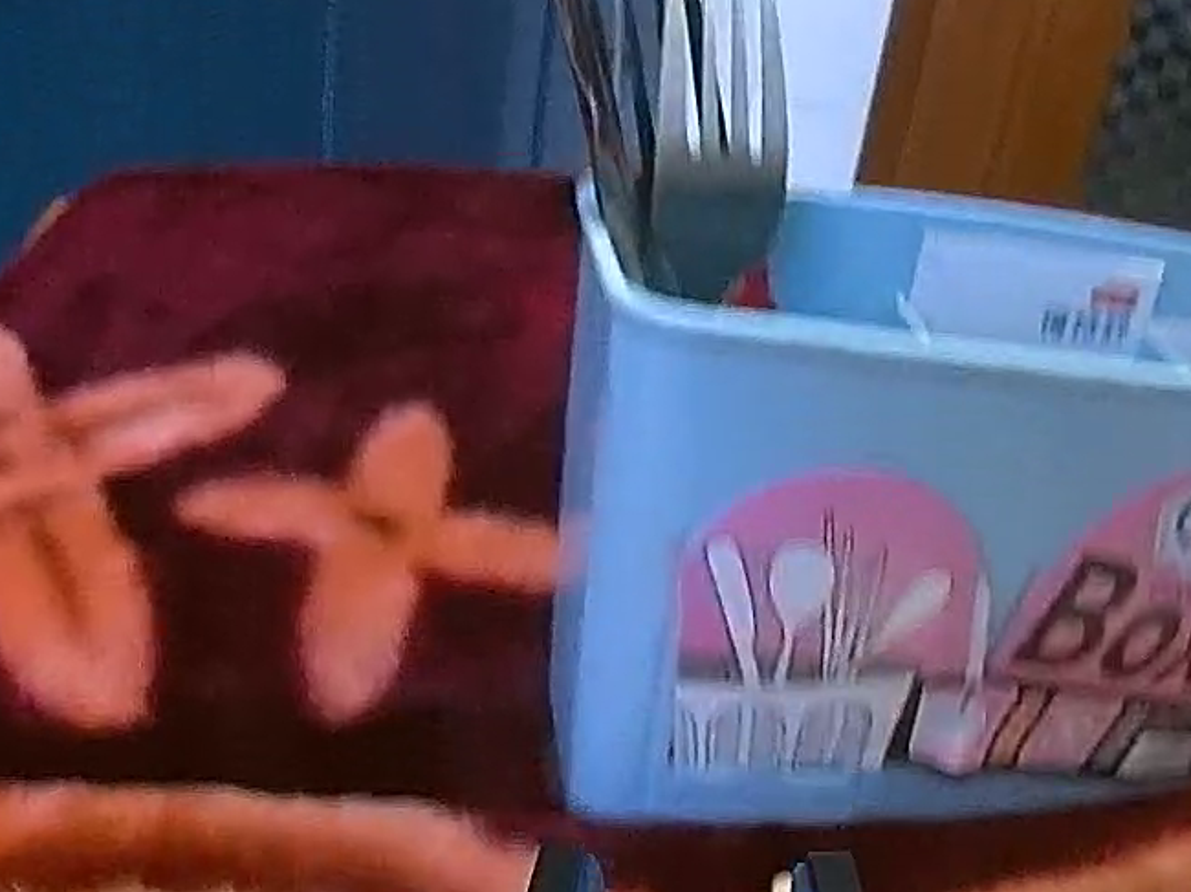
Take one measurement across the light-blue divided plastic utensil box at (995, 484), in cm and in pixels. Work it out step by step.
Real size ≈ 12.3 cm
Edges: (985, 811), (1004, 205)
Apparent size = √((1004 − 985)² + (811 − 205)²) = 606 px
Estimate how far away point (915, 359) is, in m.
0.157
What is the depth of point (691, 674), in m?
0.195
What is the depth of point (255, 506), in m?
0.264
